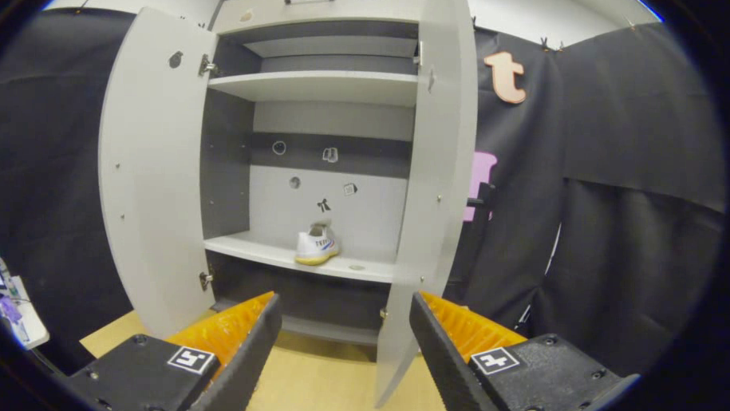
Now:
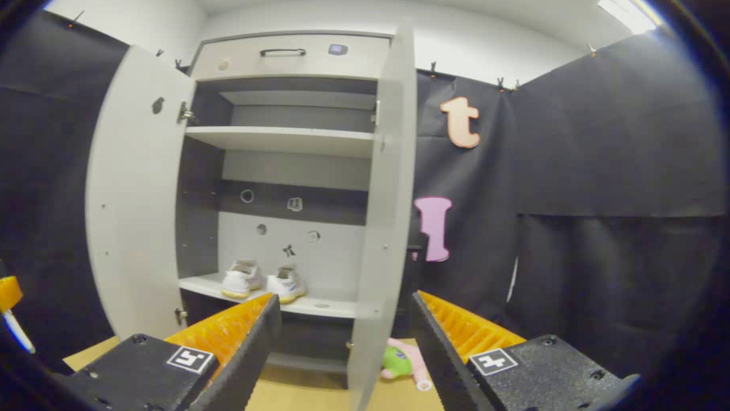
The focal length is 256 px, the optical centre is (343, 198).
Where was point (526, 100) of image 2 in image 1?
[572, 62]
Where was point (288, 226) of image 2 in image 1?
[323, 178]
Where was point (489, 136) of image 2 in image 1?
[535, 94]
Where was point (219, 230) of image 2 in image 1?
[250, 184]
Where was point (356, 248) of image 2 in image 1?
[397, 202]
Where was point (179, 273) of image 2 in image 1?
[205, 233]
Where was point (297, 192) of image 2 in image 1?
[333, 142]
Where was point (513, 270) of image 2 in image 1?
[554, 239]
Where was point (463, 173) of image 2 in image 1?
[509, 130]
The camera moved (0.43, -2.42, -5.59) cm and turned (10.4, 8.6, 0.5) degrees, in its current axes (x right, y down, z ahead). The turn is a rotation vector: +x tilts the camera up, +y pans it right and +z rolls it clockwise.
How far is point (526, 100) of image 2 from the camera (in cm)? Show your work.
Same point in image 1: (572, 62)
Lens distortion: too large to triangulate
Depth ≈ 94.2 cm
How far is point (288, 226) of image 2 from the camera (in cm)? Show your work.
Same point in image 1: (323, 178)
Lens distortion: small
Corrected for the turn = (323, 178) rotated by (-10.4, -8.6, -0.5) degrees = (283, 225)
Shift in x = 283 − 288 = -5 px, too small to triangulate
Depth ≈ 81.1 cm
